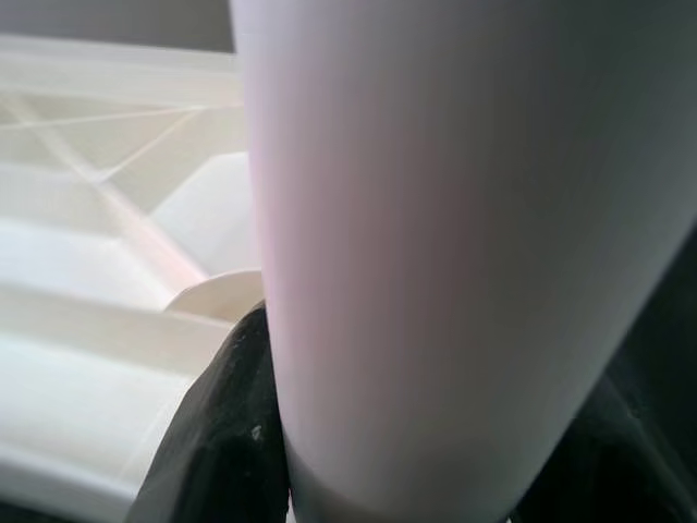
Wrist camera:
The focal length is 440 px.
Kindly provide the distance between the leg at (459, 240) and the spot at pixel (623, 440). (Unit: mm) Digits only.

37

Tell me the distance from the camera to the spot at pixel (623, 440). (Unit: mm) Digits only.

57

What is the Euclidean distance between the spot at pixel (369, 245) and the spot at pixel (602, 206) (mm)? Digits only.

24

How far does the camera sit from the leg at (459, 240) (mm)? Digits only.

45

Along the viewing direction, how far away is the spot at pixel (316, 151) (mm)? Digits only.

46

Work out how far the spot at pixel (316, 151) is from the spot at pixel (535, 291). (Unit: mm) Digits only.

28

